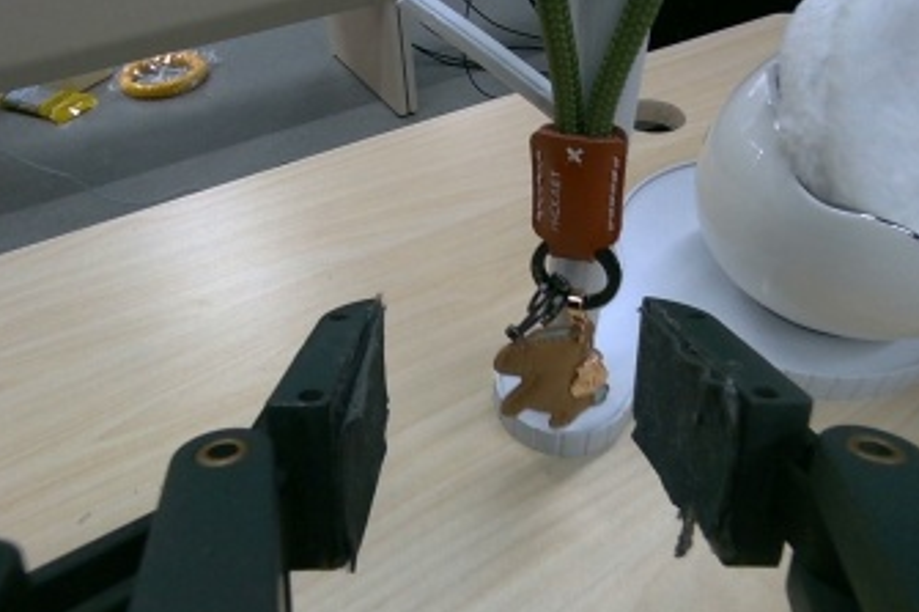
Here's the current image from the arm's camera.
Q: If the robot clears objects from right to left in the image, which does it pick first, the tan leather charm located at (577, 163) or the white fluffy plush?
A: the white fluffy plush
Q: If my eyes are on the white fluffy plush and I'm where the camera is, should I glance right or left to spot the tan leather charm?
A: left
